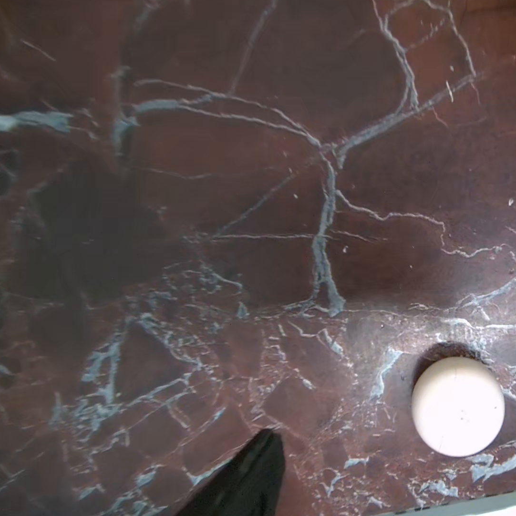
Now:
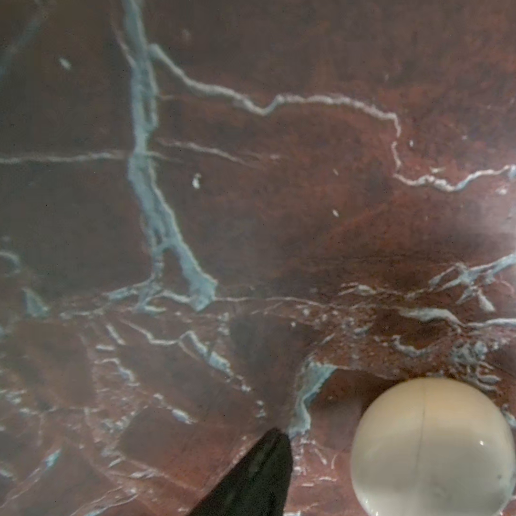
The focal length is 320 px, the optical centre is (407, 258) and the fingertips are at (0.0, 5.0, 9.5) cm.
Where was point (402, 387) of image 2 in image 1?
[440, 364]
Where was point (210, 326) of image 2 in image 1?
[336, 326]
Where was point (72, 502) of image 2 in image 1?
[221, 448]
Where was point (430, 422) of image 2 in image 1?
[460, 383]
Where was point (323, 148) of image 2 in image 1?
[408, 236]
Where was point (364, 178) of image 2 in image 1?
[426, 250]
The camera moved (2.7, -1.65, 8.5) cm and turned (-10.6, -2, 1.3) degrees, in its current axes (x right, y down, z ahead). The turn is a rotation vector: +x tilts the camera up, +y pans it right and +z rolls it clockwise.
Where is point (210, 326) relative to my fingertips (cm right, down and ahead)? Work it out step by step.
In image 1: (336, 326)
Lens distortion: small
Without the rotation = (336, 326) rotated by (10.6, 2, -1.3) degrees = (350, 267)
Shift in x = 350 - 210 = 140 px
Pixels from centre = 350 - 407 = -57 px
Depth = (focal length * move right - pixels from centre * move ahead) / shift = (320 * 2.7 - (-57) * 8.5) / 140 = (864 - (-484.5)) / 140 = 1348.5 / 140 = 9.6 cm
Right of the camera ~ -5.9 cm
Down from the camera ~ 1.9 cm
Offset = (right, down, depth) - fingertips = (-5.9, 1.9, 9.6) - (0.0, 5.0, 9.5) = (-5.9, -3.1, 0.1) cm
Between the fingers? no
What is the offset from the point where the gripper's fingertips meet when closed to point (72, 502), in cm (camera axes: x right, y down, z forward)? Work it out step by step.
In image 1: (221, 448)
Lens distortion: small
Without the rotation = (221, 448) rotated by (10.6, 2, -1.3) degrees = (254, 376)
Shift in x = 254 - 72 = 182 px
Pixels from centre = 254 - 407 = -153 px
Depth = (focal length * move right - pixels from centre * move ahead) / shift = (320 * 2.7 - (-153) * 8.5) / 182 = (864 - (-1300.5)) / 182 = 2164.5 / 182 = 11.9 cm
Right of the camera ~ -12.5 cm
Down from the camera ~ 8.5 cm
Offset = (right, down, depth) - fingertips = (-12.5, 8.5, 11.9) - (0.0, 5.0, 9.5) = (-12.5, 3.5, 2.4) cm
Between the fingers? no
